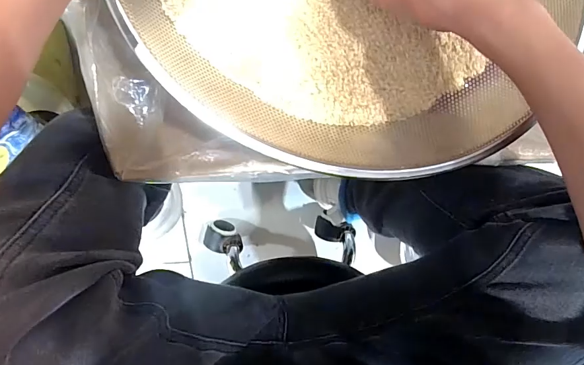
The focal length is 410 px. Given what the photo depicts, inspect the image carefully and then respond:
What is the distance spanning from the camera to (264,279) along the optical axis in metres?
0.555

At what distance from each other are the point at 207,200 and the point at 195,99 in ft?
1.934

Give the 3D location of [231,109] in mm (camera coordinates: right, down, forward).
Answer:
(-44, -56, 299)

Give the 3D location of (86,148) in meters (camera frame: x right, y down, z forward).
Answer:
(-0.173, -0.034, 0.313)

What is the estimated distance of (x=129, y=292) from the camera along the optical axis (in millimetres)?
223

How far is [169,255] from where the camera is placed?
74.0cm

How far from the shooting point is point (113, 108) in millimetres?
304

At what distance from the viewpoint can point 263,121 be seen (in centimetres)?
31.5

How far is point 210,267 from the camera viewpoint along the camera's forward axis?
72.1 centimetres

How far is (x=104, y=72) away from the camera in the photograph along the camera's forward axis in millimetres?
285

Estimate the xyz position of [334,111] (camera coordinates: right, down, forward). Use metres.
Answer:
(0.038, -0.061, 0.346)

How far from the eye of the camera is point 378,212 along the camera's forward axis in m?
0.512

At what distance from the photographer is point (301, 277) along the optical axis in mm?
574
